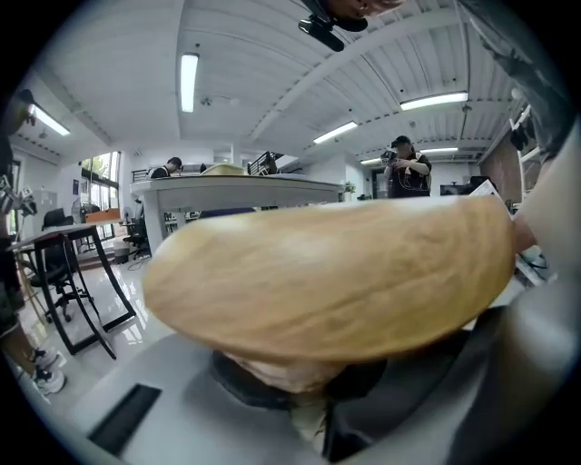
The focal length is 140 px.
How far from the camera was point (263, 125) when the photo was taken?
105.83 inches

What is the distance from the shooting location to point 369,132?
2967mm

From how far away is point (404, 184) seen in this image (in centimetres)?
112.0

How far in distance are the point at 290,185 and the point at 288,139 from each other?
4.206 m

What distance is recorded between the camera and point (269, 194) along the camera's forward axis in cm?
43.0

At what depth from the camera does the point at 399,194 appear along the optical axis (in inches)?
47.56

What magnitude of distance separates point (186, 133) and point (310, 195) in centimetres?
415.5

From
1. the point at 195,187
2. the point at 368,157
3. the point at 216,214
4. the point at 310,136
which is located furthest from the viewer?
the point at 368,157

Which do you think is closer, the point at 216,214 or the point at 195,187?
the point at 195,187

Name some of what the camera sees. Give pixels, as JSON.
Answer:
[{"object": "wooden rail", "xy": [336, 281]}]

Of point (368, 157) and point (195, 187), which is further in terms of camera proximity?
point (368, 157)

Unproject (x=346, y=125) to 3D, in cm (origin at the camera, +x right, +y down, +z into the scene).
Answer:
(110.2, -225.6, 229.4)

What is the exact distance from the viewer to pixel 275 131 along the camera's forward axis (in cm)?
319.3

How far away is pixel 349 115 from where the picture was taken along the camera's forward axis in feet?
7.917

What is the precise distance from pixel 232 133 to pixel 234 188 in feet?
13.362

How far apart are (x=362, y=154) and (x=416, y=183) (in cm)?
465.2

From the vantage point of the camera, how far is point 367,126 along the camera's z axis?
106.47 inches

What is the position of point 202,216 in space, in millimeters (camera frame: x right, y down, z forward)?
(-596, -118, 806)
